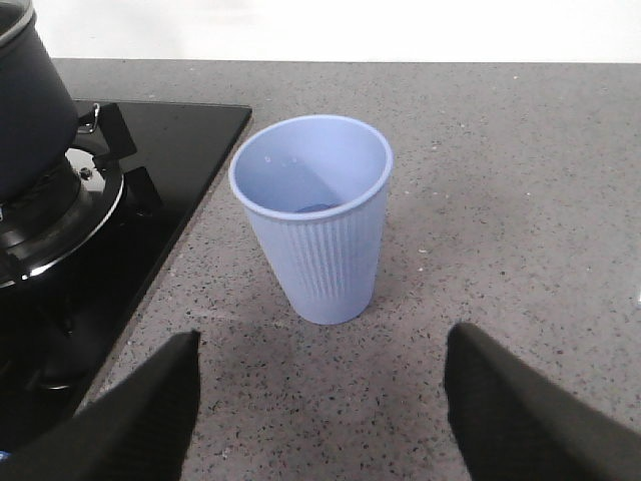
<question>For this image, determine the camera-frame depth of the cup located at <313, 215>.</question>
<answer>Approximately 21.8 cm.</answer>
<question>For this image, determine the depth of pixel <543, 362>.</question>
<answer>Approximately 27.1 cm.</answer>
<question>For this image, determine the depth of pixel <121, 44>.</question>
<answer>Approximately 59.0 cm.</answer>
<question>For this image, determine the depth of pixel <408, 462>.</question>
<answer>Approximately 24.2 cm.</answer>
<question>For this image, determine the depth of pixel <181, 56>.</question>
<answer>Approximately 58.4 cm.</answer>
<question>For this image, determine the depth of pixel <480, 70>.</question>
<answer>Approximately 48.8 cm.</answer>
